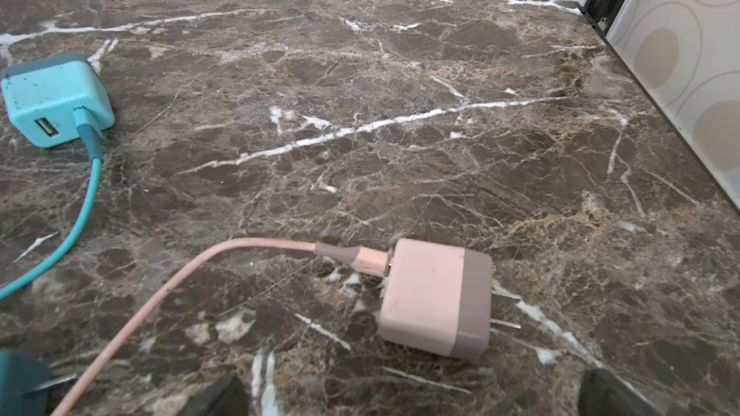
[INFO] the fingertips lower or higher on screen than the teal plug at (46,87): Lower.
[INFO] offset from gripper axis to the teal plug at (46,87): 20 cm left, 5 cm up.
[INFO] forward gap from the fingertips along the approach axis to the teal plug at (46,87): 14 cm.
